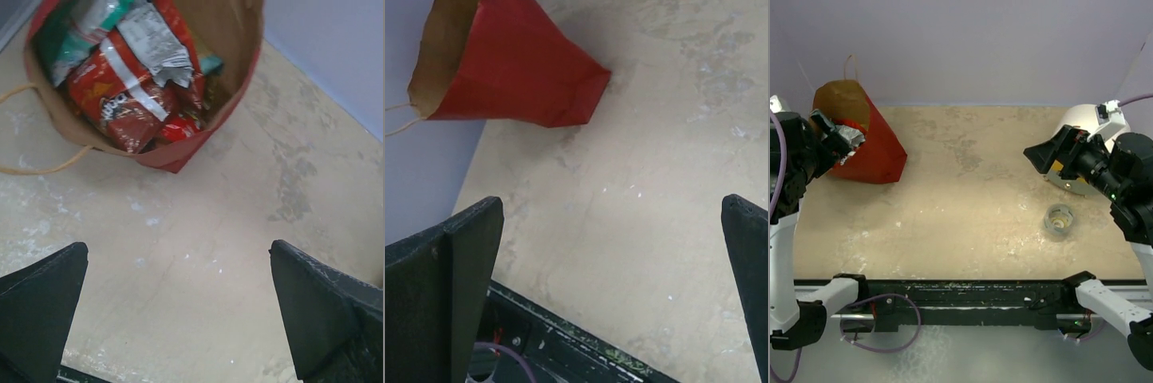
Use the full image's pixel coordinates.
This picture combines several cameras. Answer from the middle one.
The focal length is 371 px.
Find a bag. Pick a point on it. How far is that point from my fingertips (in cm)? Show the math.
Where the fingertips would meet: at (611, 201), depth ≈ 15.0 cm
Bag: at (509, 54), depth ≈ 58.5 cm
Forward = object depth − fingertip depth = 58.5 − 15.0 = 43.5 cm
Right of the fingertips ≈ -16.5 cm
Down from the fingertips ≈ -18.7 cm
Straight-line distance = √(forward² + right² + down²) = √(43.5² + (-16.5)² + (-18.7)²) = 50.1 cm
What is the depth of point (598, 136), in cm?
69.3
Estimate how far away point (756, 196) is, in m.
0.51
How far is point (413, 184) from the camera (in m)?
0.82
